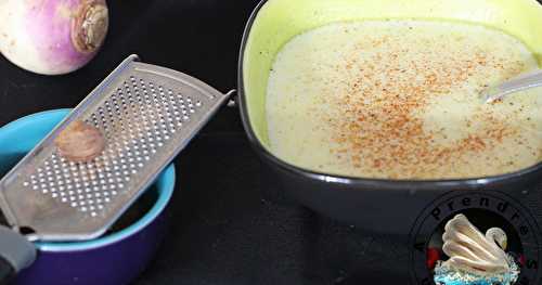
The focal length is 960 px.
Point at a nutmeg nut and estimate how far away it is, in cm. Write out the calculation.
Pixel: (80, 142)
Opposite edges: (54, 142), (104, 142)
Size in the image = 104 - 54 = 50 px
Real size ≈ 2.3 cm
Depth = focal length · real size / size in the image = 960 · 2.3 / 50 = 44.2 cm
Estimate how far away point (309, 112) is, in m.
0.517
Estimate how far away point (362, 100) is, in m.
0.524
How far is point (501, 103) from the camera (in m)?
0.520
